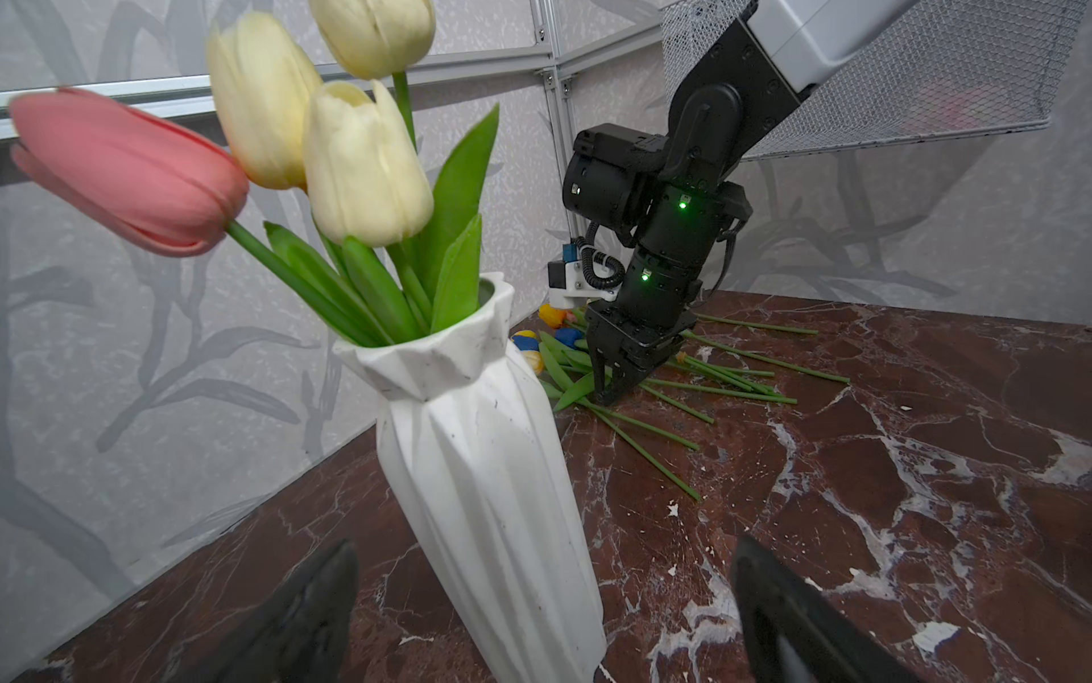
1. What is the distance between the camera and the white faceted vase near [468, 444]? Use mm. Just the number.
144
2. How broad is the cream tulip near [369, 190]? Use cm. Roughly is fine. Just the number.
3
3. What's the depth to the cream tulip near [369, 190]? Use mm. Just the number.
110
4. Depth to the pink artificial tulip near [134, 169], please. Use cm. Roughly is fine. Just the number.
10
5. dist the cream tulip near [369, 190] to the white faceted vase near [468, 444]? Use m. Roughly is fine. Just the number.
0.09
